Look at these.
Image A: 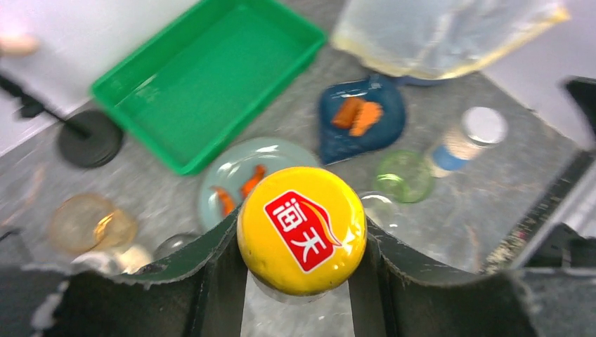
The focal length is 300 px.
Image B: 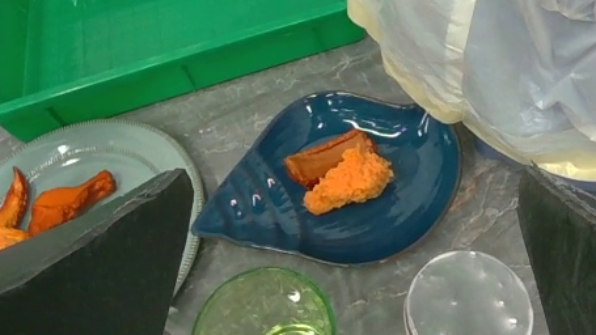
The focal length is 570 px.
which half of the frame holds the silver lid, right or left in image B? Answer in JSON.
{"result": "right"}

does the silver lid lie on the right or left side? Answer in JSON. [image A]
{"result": "right"}

